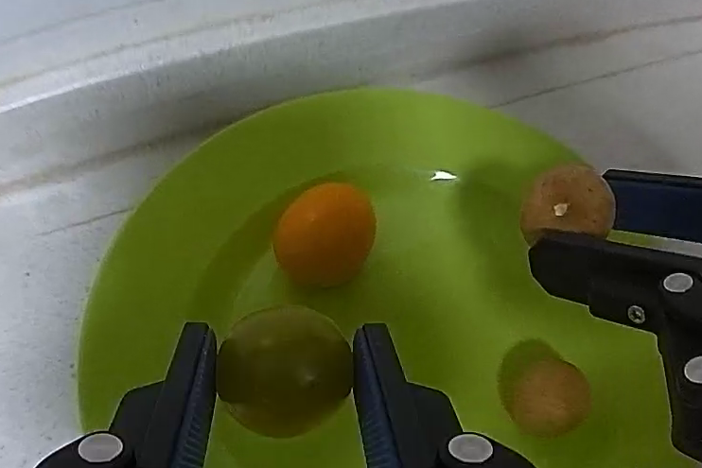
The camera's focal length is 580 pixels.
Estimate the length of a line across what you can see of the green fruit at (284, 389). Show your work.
Physical span ≈ 2.8 cm
Edge pixels: (284, 304), (284, 438)
Span in the image = 438 − 304 = 134 px
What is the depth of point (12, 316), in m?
0.20
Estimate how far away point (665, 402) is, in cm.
16.5
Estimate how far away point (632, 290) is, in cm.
11.2
